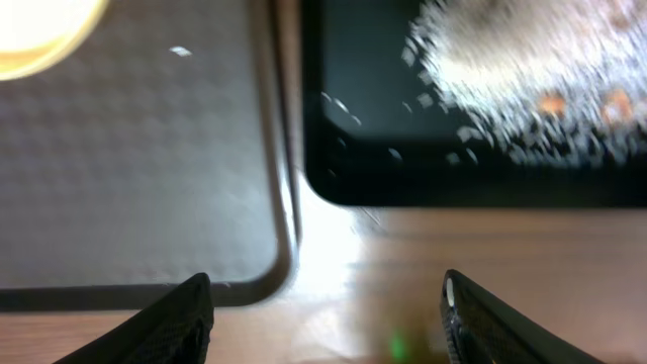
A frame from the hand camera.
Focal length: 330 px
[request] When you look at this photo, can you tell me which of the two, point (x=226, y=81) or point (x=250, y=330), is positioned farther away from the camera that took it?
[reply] point (x=250, y=330)
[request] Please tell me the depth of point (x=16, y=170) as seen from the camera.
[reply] 20.9 centimetres
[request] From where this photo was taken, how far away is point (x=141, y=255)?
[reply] 23.6 centimetres
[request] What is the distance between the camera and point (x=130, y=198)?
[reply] 21.6 centimetres
